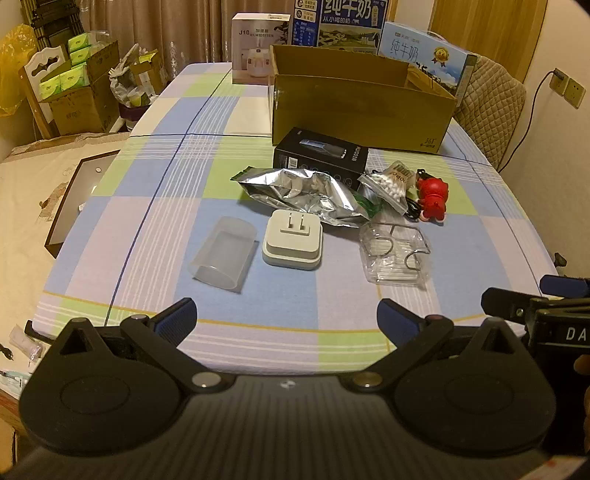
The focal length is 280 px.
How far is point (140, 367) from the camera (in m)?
0.058
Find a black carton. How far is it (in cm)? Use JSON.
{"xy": [319, 153], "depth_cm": 37.1}
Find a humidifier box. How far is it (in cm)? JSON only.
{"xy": [257, 48], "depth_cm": 54.4}
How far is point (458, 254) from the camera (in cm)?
32.8
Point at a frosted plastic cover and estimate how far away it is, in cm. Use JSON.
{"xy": [224, 253], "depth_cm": 27.7}
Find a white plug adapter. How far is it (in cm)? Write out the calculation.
Pixel: (292, 240)
Edges: (264, 235), (322, 244)
Size in the image = √((322 - 264)² + (244 - 235)²) = 59 px
Real size ≈ 6.2 cm
Depth = focal length · real size / size in the image = 280 · 6.2 / 59 = 29.4 cm
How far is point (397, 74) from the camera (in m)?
0.539
